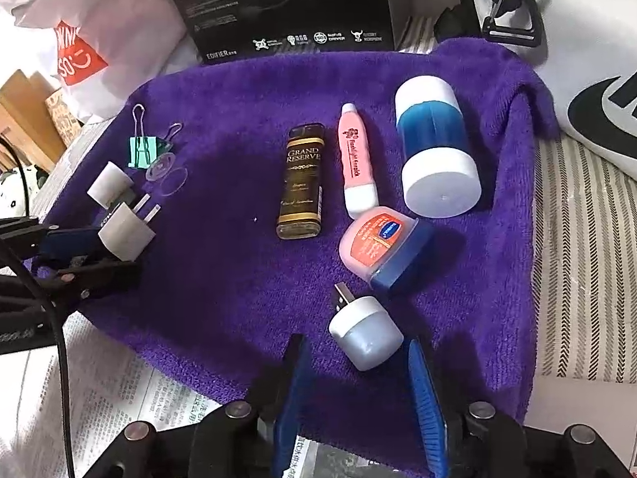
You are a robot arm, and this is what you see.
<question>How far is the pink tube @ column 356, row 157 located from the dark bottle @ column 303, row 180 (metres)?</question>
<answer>0.031</answer>
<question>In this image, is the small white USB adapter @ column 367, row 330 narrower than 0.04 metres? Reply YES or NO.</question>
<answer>YES.</answer>
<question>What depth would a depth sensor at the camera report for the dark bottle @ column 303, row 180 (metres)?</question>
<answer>0.179</answer>
